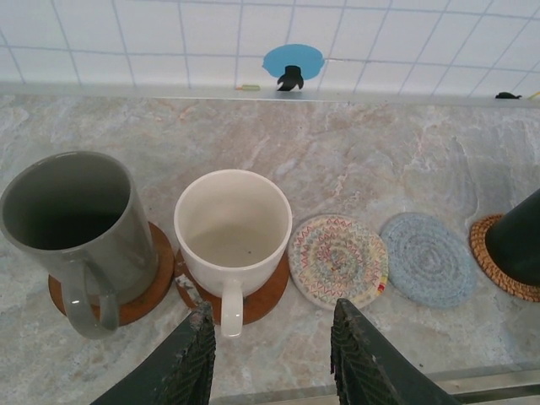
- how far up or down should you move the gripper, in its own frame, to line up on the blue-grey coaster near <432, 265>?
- 14.5 cm down
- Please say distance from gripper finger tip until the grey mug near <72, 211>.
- 23.1 cm
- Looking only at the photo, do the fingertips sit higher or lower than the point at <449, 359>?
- higher
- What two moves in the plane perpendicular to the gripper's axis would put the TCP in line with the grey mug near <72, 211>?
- 15.9 cm left / 5.3 cm down
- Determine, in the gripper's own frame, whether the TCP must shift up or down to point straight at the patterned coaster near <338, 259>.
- down
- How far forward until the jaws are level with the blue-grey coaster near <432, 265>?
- 21.1 cm
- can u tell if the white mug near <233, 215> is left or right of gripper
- left
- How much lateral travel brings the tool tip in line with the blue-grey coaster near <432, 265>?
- 17.1 cm right
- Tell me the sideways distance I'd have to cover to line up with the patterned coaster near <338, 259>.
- 6.9 cm right
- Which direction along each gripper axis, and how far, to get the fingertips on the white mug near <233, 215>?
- 3.3 cm left / 6.8 cm down / 18.0 cm forward
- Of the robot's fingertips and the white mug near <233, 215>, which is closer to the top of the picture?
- the white mug near <233, 215>
